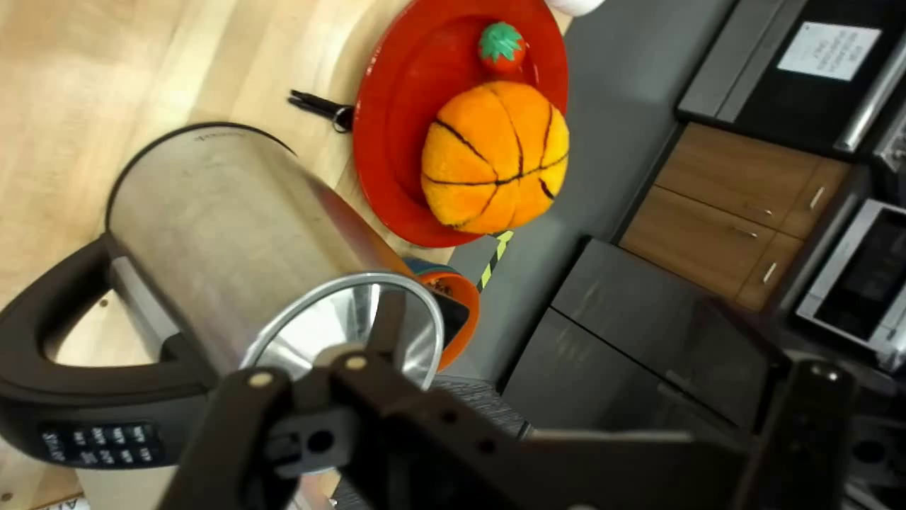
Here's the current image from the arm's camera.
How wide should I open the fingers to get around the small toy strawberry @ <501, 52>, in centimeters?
4.5 cm

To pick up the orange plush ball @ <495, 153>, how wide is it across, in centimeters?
13.4 cm

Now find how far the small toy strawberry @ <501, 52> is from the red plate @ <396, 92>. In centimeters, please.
10.3 cm

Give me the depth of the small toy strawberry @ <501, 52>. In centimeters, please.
46.8 cm

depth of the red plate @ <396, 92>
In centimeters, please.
45.3 cm

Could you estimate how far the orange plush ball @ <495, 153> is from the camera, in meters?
0.435 m

